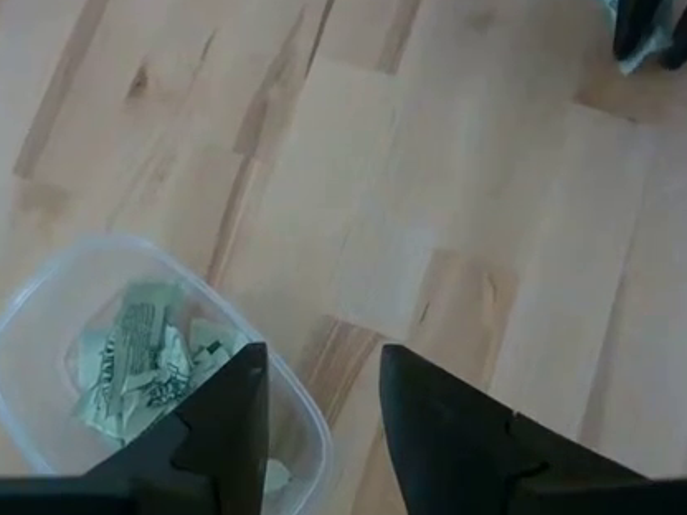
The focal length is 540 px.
Operator: quick q: pixel column 631, row 309 farther from cam than pixel column 524, row 458?
Robot: Yes
Operator: Tell me the distance from the viewpoint to pixel column 486, row 129. Roughly is fine.
Robot: 277 millimeters
Operator: Can you tell how far pixel column 14, row 444 is from the camera? Roughly is fine.
Robot: 235 millimeters
Operator: Looking at this photo, what's the depth of pixel column 56, row 167? Roughly is fine.
Robot: 262 millimeters
Operator: How far back from the lens is pixel column 403, row 388? Roughly is fine.
Robot: 89 millimeters
Operator: What is the distance between pixel column 524, row 458 and pixel column 625, row 463, measured point to point? Roughly is fine.
Robot: 225 millimeters
Operator: Estimate how far pixel column 403, row 388 lies from pixel column 56, row 167 in the physical scene. Roughly is fine.
Robot: 244 millimeters
